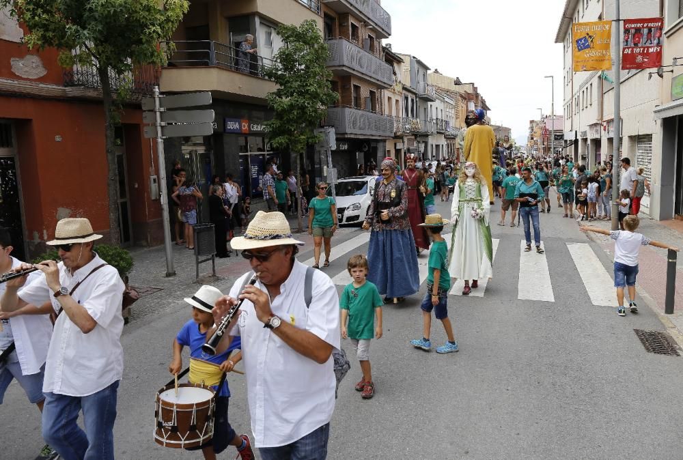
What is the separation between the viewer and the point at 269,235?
260cm

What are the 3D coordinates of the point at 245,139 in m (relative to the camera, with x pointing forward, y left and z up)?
(19.19, 3.29, 3.10)

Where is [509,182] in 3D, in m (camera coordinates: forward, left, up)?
(16.27, -4.90, 1.38)

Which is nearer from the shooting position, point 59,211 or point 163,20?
point 163,20

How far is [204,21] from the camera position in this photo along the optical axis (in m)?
17.6

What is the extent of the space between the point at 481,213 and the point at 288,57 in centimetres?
984

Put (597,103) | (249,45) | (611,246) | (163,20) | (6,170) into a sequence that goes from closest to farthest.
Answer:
(163,20), (6,170), (611,246), (249,45), (597,103)

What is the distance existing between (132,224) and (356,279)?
1065cm

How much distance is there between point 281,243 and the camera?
2586 mm

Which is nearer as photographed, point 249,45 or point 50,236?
point 50,236

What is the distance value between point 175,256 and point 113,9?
605 centimetres

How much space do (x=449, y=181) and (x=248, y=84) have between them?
1227 centimetres

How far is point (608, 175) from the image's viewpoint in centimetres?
1655

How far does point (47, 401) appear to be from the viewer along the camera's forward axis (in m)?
3.37

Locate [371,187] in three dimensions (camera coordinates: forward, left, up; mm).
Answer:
(18312, -973, 1398)

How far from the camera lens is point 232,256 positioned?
1295 centimetres

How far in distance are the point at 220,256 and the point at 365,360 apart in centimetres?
819

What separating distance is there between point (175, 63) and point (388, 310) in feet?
38.2

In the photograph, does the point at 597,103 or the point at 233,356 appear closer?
the point at 233,356

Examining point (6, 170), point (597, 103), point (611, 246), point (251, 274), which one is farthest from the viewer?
point (597, 103)

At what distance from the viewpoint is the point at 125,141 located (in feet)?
46.4

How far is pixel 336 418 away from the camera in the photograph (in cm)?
471

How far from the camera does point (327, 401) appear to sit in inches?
108
